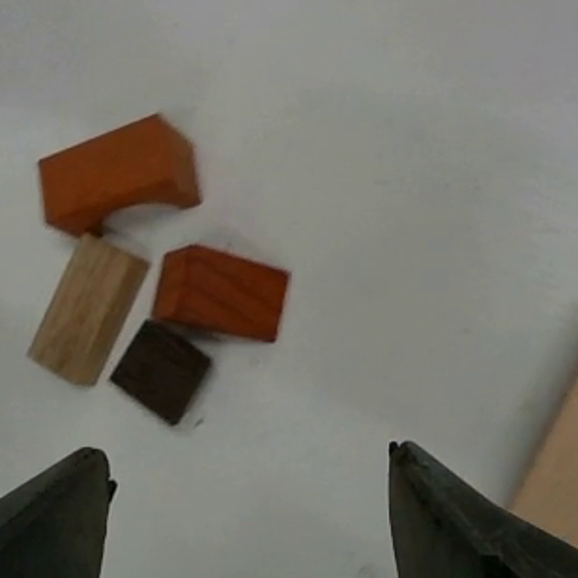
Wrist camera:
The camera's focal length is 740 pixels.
- With a gradient filter shading the lower part of the frame, which of the near-black brown block at (163, 367) or the orange-brown block at (143, 161) receives heavier shading?
= the near-black brown block
- With y growing downward, would a filter keeping objects whose y is greater than the y of the near-black brown block at (163, 367) keep the orange-brown block at (143, 161)?
= no
- Which way should the near-black brown block at (163, 367) slide to reach the farther side edge of the photo, left or right?
= right
